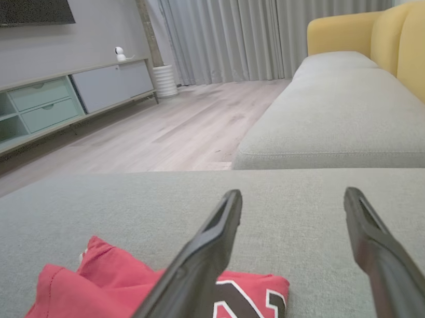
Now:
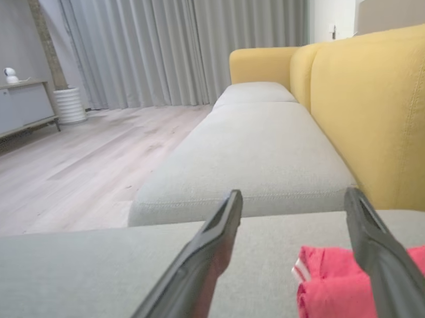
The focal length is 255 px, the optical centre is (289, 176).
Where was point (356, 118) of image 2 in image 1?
out of view
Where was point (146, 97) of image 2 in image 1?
[227, 73]
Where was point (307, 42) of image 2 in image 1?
[392, 5]
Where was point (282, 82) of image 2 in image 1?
[361, 50]
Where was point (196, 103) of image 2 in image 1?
[272, 77]
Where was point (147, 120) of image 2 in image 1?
[229, 94]
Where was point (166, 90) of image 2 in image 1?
[245, 65]
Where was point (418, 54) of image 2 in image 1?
out of view
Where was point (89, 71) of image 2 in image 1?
[180, 49]
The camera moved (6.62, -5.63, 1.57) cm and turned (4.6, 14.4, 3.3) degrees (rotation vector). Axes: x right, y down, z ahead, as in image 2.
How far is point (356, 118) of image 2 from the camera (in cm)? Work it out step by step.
Match in image 1: out of view, so can't triangulate
Estimated depth ~ 71.8 cm
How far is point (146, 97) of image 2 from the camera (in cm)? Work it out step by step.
Match in image 1: (227, 73)
Lens distortion: small
Corrected for the turn = (227, 73) rotated by (-4.6, -14.4, -3.3) degrees = (150, 93)
Parallax in x = 150 - 146 = 4 px, too small to triangulate
Estimated depth ~ 347.6 cm
